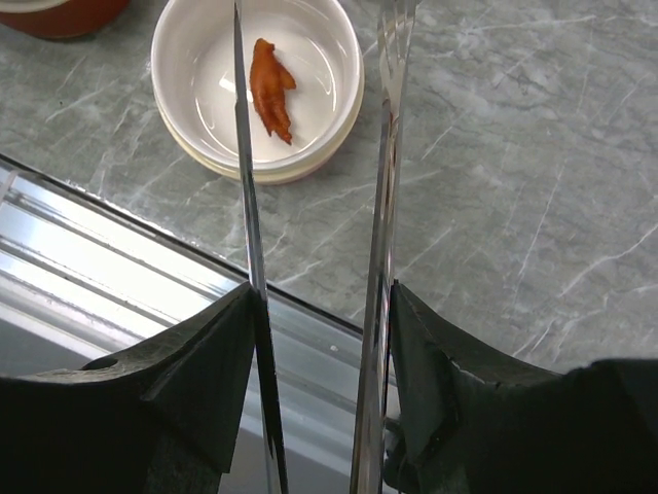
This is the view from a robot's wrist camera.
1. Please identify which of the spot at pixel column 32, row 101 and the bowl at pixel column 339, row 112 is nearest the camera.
bowl at pixel column 339, row 112
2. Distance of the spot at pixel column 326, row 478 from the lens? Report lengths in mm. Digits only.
276
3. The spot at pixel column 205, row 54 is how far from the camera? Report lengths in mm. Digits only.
239
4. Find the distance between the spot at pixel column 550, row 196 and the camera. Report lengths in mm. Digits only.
282
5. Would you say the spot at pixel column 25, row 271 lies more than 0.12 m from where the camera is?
yes
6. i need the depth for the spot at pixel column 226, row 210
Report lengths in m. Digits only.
0.266
